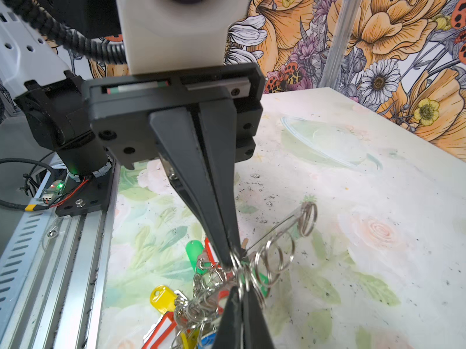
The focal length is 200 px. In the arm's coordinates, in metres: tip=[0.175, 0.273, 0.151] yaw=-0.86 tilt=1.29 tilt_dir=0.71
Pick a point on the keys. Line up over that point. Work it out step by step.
Keys: at (161, 331)
Where the gripper would land: below the image
Gap right in the image ~ -0.077 m
Gap up in the image ~ 0.018 m
Image right, in the arm's axes = (cos(yaw), sin(yaw)) = (cos(-0.86), sin(-0.86)) = (0.652, -0.758)
Image up, in the arm's axes = (-sin(yaw), cos(yaw)) = (0.758, 0.652)
Move = gap right * image right + gap up * image up = -0.077 * (0.652, -0.758) + 0.018 * (0.758, 0.652) = (-0.037, 0.070) m
Target = tip + move = (0.175, 0.273) + (-0.037, 0.070) = (0.138, 0.343) m
Length of the move = sqrt((-0.037)**2 + 0.070**2) = 0.079 m
Lined up already (within 0.02 m)? 0.079 >= 0.02, so no
